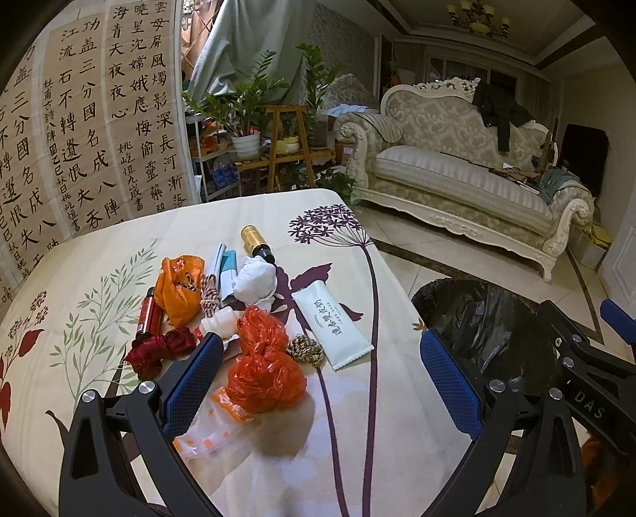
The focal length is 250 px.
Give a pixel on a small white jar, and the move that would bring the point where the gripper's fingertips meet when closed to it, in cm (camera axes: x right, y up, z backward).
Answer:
[216,323], offset (-8.7, -1.2, -5.6)

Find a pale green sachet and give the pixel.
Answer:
(332,330)

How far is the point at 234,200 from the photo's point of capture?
1.400 ft

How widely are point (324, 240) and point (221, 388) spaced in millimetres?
219

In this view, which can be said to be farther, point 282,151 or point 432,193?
point 432,193

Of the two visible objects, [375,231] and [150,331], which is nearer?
[150,331]

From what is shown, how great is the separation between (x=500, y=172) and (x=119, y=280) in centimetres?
189.8

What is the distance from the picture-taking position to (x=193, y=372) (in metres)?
0.079

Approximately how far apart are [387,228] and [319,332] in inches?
56.99

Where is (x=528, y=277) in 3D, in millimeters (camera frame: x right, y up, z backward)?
(1357, -66, -1169)

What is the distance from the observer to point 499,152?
1.376 metres

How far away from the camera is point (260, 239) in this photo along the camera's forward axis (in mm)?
289

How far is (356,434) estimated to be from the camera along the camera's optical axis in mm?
139

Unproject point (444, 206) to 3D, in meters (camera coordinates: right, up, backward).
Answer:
(0.774, 0.382, -1.366)

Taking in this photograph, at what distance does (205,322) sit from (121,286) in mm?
181

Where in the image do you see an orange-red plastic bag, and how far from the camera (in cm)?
(262,370), 13.6 cm

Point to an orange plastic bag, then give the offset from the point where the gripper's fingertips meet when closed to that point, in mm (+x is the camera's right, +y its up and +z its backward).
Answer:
[179,290], offset (-133, 13, -70)

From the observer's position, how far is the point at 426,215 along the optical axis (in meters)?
1.465

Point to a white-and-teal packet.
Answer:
(227, 270)

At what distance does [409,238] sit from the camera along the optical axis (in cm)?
146.7

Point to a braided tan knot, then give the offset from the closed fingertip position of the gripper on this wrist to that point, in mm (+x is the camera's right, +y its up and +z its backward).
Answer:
[305, 350], offset (-11, -29, -49)

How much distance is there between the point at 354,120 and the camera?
139.2 cm
